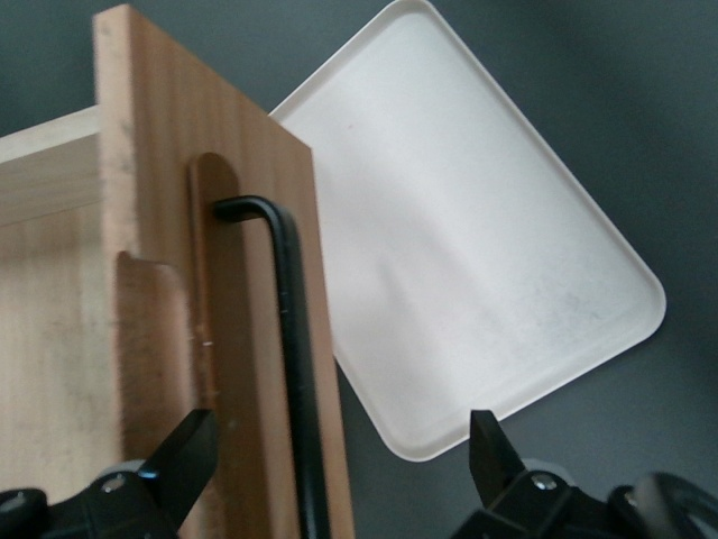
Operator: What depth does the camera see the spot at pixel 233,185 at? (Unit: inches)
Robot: The spot at pixel 233,185 sits about 7.5 inches away.
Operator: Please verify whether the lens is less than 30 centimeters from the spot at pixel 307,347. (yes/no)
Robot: yes
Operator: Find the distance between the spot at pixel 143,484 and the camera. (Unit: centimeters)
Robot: About 10.0 centimeters from the camera.
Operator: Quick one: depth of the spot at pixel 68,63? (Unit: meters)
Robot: Estimated at 0.604 meters.
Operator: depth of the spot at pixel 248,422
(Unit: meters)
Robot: It's roughly 0.174 meters from the lens.
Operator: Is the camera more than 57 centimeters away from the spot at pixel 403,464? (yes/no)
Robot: no
